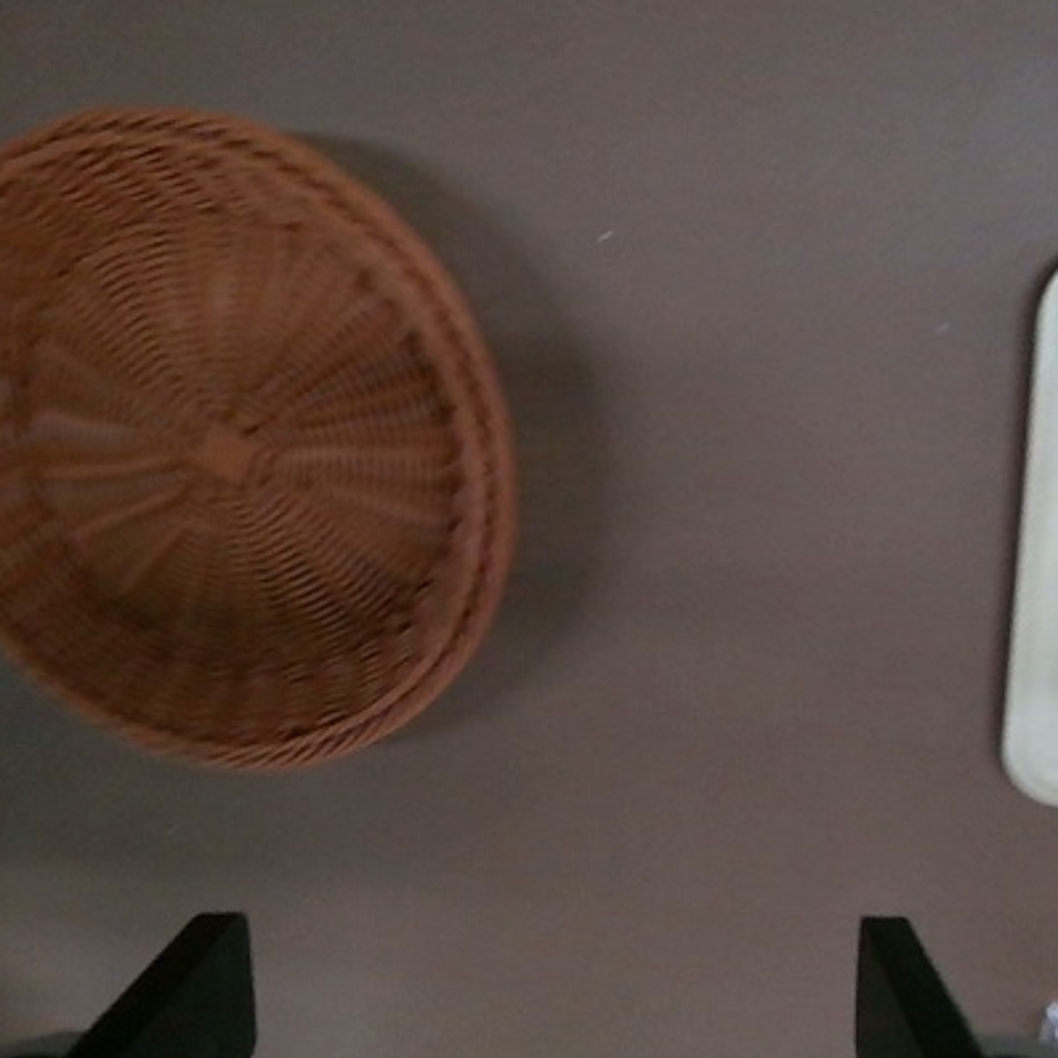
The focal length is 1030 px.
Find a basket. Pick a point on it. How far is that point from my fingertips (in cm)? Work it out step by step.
Where the fingertips would meet: pixel (563, 932), depth ≈ 16.3 cm
Basket: pixel (198, 416), depth ≈ 48.1 cm
Ahead = object depth - fingertip depth = 48.1 - 16.3 = 31.8 cm
Right of the fingertips ≈ -19.5 cm
Down from the fingertips ≈ -13.9 cm
Total distance = sqrt(ahead^2 + right^2 + down^2) = sqrt(31.8^2 + (-19.5)^2 + (-13.9)^2) = 39.8 cm
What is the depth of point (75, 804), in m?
0.59
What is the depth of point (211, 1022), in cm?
13.4
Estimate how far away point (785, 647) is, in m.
0.50
